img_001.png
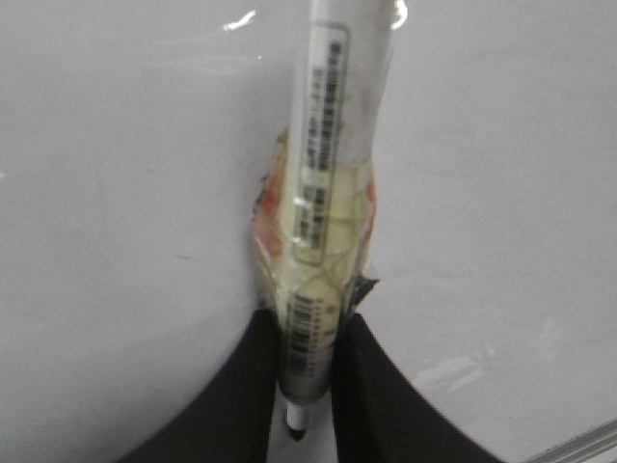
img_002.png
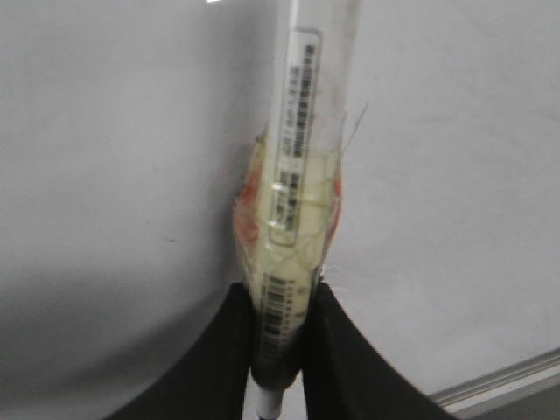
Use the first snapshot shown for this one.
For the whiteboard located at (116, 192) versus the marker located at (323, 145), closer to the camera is the marker.
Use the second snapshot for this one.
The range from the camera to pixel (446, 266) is 15.0 centimeters.
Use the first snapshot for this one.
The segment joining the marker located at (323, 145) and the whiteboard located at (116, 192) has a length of 5.3 centimeters.
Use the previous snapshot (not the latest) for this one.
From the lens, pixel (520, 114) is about 12.0 centimeters away.
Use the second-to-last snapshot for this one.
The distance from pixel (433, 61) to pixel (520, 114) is 2.7 centimeters.
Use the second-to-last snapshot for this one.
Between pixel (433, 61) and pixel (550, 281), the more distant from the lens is pixel (550, 281).
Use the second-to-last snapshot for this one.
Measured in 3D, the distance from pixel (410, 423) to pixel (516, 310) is 7.7 centimeters.
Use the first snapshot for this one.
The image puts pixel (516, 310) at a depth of 13.5 centimeters.
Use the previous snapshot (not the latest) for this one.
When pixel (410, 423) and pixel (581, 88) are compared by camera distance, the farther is pixel (581, 88).
